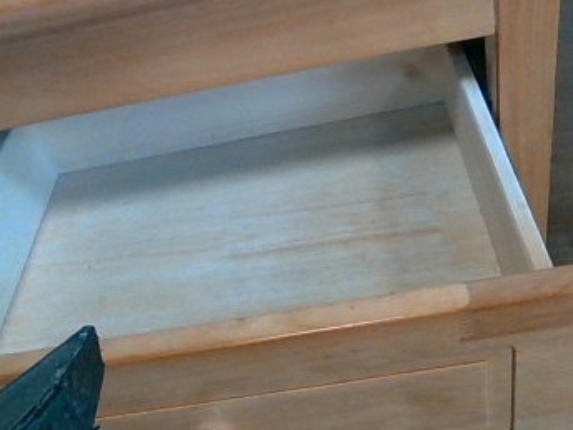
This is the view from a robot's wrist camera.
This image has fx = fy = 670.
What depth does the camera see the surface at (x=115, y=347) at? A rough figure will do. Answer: 11 in
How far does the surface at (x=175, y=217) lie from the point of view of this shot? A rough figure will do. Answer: 20 in
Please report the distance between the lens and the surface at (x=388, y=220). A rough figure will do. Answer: 18 in
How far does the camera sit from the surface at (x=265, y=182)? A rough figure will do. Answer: 20 in
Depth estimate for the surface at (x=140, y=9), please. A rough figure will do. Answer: 15 in
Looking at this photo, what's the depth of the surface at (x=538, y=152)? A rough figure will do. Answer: 19 in
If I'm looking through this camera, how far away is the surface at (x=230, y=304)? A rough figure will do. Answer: 17 in
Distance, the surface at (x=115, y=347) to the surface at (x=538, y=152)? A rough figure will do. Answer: 13 in
